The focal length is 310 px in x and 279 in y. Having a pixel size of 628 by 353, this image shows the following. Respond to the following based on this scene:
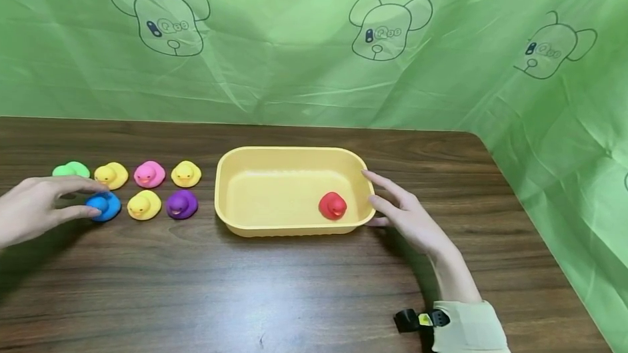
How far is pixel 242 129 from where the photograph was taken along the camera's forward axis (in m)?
0.622

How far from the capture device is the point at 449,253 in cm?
41.7

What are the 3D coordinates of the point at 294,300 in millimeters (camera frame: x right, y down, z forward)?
(-28, 192, 437)

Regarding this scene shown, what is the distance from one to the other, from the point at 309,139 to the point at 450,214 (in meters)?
0.307

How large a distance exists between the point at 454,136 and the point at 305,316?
21.60 inches

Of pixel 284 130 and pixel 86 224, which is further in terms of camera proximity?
pixel 284 130

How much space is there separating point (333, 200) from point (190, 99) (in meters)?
0.327

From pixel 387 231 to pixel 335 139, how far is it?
238mm

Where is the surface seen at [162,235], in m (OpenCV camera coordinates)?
(-0.228, 0.098, 0.461)

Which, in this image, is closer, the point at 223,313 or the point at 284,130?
the point at 223,313

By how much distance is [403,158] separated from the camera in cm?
63.5

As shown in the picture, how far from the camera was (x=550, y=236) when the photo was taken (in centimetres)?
57.3

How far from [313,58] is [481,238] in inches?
17.59

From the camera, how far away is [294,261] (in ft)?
1.546

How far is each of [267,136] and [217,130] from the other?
100 mm

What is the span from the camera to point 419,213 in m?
0.451

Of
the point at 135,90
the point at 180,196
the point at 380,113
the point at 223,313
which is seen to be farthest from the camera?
the point at 380,113

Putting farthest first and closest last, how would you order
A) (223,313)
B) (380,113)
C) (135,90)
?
(380,113)
(135,90)
(223,313)

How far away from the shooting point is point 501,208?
0.606 metres

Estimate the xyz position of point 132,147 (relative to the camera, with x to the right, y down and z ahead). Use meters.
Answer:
(-0.327, -0.059, 0.546)

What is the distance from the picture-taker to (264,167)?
20.59 inches

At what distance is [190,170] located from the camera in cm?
50.4

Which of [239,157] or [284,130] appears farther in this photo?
[284,130]
